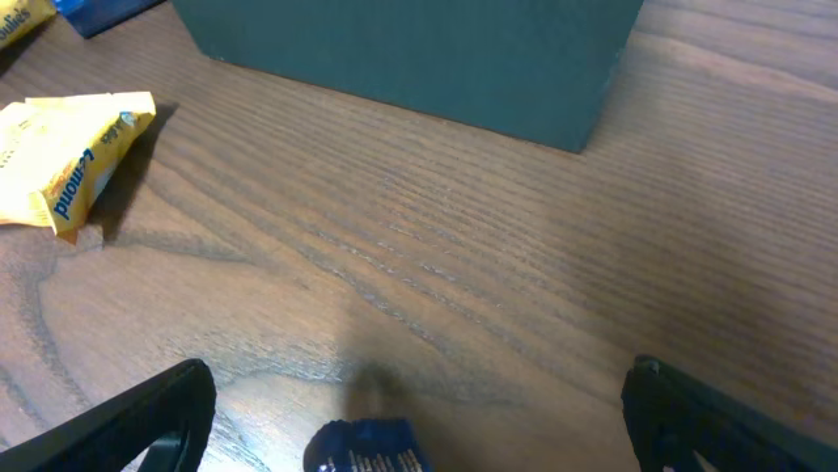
Would it be wrong to say the gripper is to the right of the small yellow packet at (68, 135) in the wrist camera image? no
If a spotlight sweeping sideways lit the small yellow packet at (68, 135) first and then the small blue packet at (368, 445), which way was it moving, right or left? right
Rejecting the object shown higher in the frame, which of the small yellow packet at (68, 135) or the small blue packet at (368, 445) would be chosen? the small blue packet
